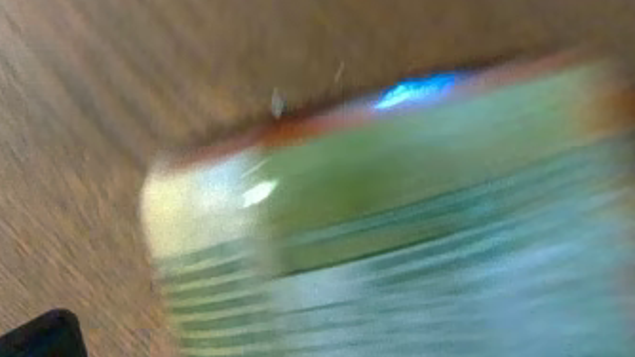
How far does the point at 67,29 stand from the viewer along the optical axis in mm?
131

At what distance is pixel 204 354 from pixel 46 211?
4.4 centimetres

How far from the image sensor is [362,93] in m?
0.123

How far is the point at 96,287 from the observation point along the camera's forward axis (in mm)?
137

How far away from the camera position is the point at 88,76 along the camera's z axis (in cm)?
13.2

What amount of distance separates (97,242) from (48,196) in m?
0.014

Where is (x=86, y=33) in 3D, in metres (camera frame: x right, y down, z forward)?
(-0.047, -0.030, 0.131)

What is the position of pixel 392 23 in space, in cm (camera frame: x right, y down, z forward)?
(1.5, -3.1, 12.1)

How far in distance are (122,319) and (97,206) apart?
0.024 m

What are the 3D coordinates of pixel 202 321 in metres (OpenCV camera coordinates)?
(-0.023, 0.029, 0.134)

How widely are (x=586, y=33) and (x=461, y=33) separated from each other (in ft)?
0.082

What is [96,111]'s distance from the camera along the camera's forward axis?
0.132 m

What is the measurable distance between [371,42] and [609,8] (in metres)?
0.048

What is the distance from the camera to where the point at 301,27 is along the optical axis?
124 mm

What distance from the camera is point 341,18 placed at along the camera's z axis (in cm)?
12.2

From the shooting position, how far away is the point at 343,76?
0.123m

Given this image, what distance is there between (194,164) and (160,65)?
0.021m

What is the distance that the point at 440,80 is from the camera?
0.392 feet
